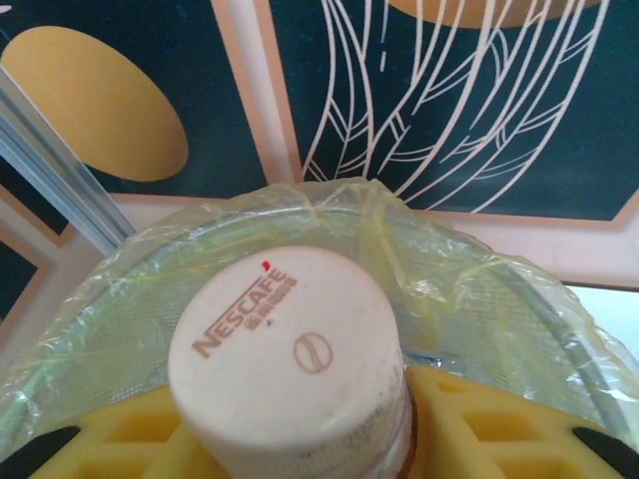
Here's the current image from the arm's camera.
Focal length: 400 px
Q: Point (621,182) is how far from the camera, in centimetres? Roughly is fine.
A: It's about 34 centimetres away.
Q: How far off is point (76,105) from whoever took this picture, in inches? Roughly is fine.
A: 15 inches from the camera.
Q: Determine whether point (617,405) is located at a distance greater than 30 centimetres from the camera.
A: no
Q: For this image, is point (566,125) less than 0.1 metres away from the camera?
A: no
